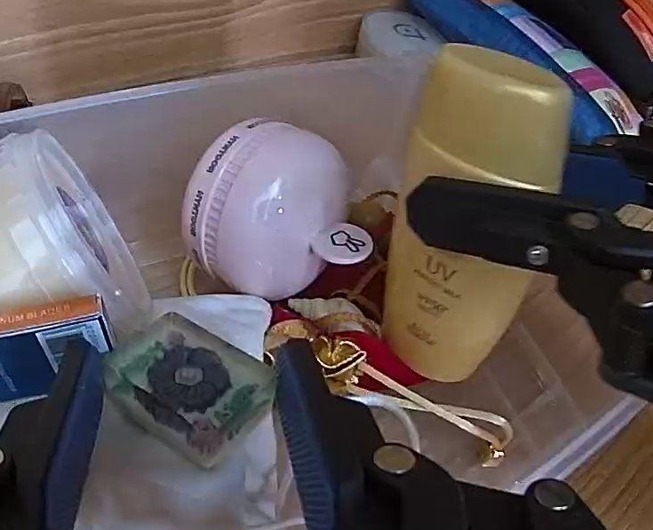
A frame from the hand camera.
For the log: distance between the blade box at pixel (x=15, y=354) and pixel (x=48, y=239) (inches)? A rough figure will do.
1
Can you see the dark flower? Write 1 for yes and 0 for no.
1
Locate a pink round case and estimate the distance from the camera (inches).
(x=268, y=212), 7 inches
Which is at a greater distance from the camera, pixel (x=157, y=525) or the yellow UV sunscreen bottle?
yellow UV sunscreen bottle
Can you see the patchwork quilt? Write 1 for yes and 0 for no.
0
